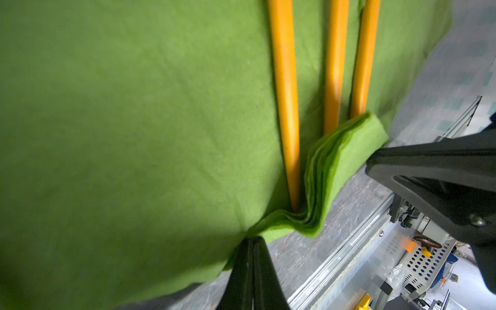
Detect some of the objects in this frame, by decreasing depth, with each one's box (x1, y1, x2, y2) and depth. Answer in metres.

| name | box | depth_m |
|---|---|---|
| white perforated basket | [400, 238, 456, 294] | 0.573 |
| orange stick | [350, 0, 380, 118] | 0.076 |
| orange stick | [323, 0, 349, 135] | 0.063 |
| orange stick | [268, 0, 300, 213] | 0.051 |

